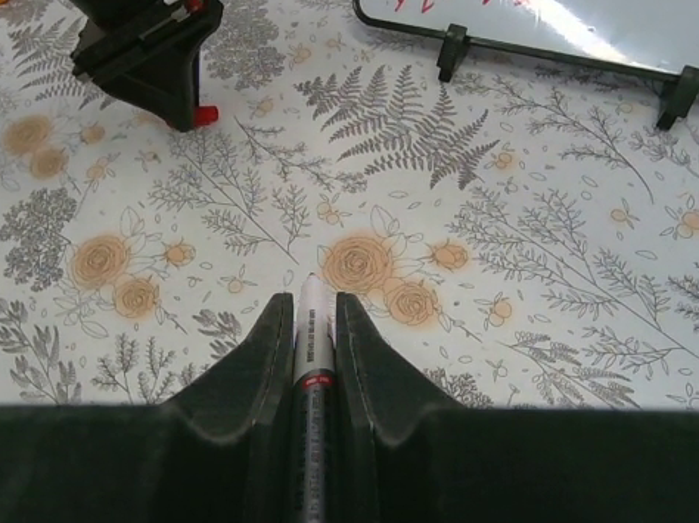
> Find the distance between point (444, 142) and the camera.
398mm.
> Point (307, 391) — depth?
103mm.
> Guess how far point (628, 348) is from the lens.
320mm.
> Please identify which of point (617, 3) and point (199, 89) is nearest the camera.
Point (617, 3).
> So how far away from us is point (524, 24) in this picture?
396mm.
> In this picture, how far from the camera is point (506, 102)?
410mm.
